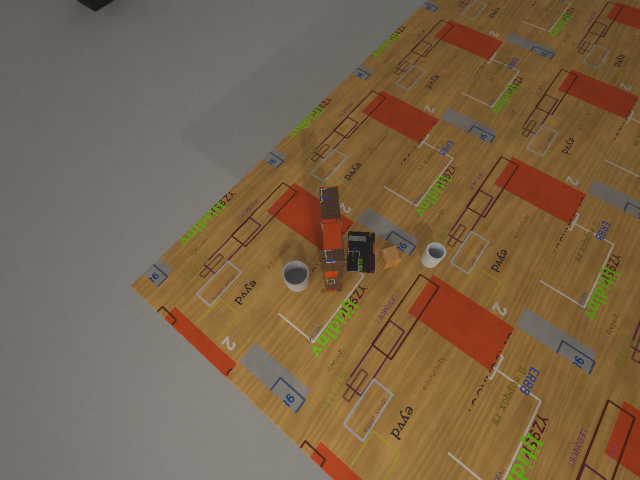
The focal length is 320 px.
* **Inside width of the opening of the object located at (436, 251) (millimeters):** 28 millimeters
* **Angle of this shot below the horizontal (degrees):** 66 degrees
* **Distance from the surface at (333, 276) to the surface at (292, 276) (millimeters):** 124 millimeters
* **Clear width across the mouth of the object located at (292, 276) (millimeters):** 42 millimeters
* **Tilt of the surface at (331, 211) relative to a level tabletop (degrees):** 0 degrees
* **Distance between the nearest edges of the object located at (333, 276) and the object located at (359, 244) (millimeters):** 13 millimeters
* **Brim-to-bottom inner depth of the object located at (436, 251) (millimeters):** 42 millimeters
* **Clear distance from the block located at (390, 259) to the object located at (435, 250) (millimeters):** 44 millimeters
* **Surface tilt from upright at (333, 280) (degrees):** 0 degrees
